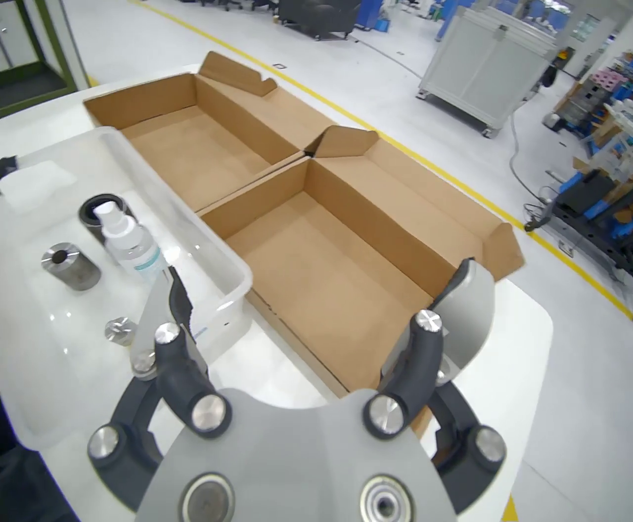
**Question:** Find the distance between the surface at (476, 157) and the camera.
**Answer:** 2082 millimeters.

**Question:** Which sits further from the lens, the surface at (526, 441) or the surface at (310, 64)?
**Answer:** The surface at (310, 64).

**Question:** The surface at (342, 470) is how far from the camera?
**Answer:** 49 millimeters.

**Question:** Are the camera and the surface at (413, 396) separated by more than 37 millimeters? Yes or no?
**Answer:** Yes.

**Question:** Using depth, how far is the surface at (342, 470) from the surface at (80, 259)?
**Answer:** 339 millimeters.

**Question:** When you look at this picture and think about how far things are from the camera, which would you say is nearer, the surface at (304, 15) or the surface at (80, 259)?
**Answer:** The surface at (80, 259).

